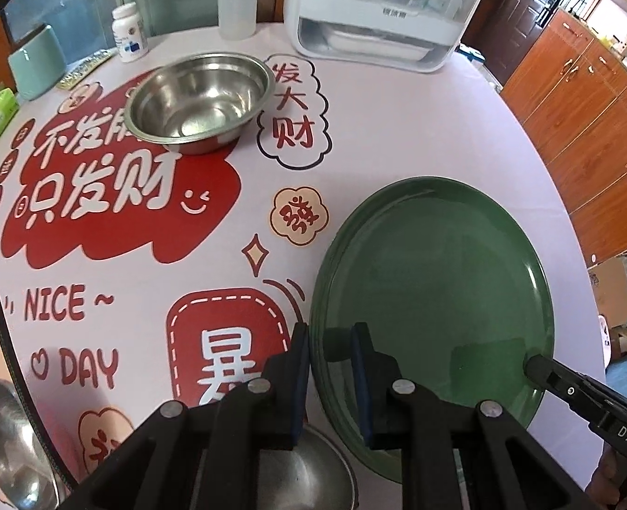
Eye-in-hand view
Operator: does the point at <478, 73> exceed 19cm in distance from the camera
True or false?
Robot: true
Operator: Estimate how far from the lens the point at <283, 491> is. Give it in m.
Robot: 0.134m
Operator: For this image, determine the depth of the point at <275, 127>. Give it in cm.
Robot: 28.1cm
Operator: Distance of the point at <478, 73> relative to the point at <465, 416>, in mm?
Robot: 628mm
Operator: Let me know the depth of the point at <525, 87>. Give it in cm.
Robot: 126.0cm
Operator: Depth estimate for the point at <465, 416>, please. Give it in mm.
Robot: 65mm
